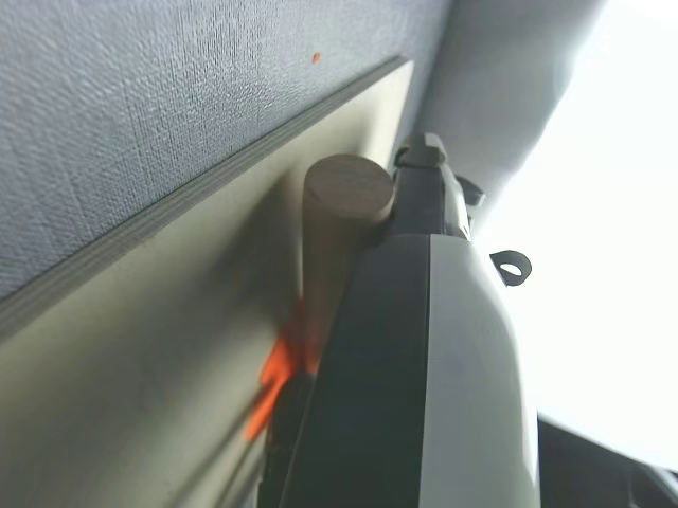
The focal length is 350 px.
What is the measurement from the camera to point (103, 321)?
6.0 cm

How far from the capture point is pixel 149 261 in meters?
0.065

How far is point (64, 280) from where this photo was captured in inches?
2.11

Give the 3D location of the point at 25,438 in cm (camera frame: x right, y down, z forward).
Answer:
(-5.3, 2.7, 5.3)

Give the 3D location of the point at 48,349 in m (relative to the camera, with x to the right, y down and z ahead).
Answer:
(-0.048, 0.012, 0.052)

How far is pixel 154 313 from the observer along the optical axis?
7.2 cm

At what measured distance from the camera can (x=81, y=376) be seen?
0.196 ft

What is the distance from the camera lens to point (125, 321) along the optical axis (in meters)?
0.065

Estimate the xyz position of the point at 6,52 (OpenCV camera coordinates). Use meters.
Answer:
(-0.041, -0.025, 0.038)

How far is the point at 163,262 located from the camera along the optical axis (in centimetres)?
6.9

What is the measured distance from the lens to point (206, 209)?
0.074m

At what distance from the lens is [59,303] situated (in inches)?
2.02
